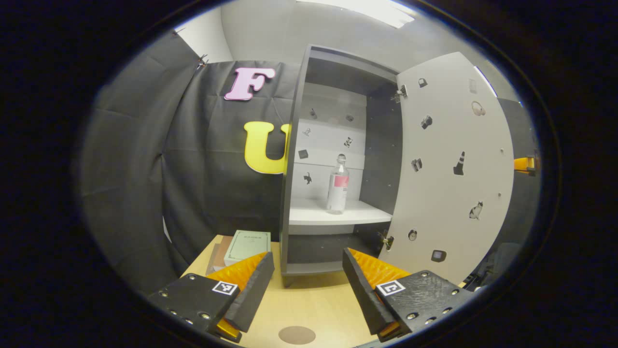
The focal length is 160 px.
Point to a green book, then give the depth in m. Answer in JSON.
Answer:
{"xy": [246, 243], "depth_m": 0.572}

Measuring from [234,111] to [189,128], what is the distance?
0.313 metres

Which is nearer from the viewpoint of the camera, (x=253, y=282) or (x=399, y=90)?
(x=253, y=282)

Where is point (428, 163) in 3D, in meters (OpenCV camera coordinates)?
(0.339, -0.041, 0.338)

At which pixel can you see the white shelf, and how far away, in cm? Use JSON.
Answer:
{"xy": [337, 219], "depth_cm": 43.3}

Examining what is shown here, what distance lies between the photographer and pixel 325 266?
0.448 meters

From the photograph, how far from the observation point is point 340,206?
487 millimetres

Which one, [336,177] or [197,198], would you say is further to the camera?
[197,198]

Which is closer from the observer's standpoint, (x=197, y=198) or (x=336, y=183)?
(x=336, y=183)

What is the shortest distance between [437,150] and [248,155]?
84.7 cm

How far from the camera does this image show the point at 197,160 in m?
0.722

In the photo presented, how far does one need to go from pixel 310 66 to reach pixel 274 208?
2.679 ft

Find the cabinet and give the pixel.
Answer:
[294, 159]

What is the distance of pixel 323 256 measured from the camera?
1.674 feet

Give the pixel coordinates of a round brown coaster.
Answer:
(296, 334)

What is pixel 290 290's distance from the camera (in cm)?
43.5

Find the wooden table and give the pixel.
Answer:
(318,305)

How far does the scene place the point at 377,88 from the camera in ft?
1.782

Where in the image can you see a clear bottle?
[337, 184]

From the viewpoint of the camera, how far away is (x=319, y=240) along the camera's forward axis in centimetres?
64.2

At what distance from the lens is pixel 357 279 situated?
8.8cm

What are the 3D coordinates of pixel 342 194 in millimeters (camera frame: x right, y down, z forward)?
(110, 66, 488)

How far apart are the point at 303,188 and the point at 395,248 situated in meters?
0.480
